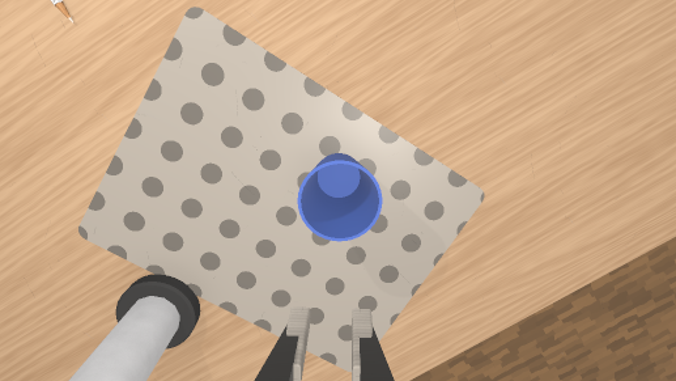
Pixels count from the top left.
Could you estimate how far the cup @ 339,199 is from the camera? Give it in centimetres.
45.5 centimetres
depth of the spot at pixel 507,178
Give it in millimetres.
462 millimetres
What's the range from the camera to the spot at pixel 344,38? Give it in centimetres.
41.9 centimetres
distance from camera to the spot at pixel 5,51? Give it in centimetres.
42.0 centimetres
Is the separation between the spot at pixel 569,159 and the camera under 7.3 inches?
no
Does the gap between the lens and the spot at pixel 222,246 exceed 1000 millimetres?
no
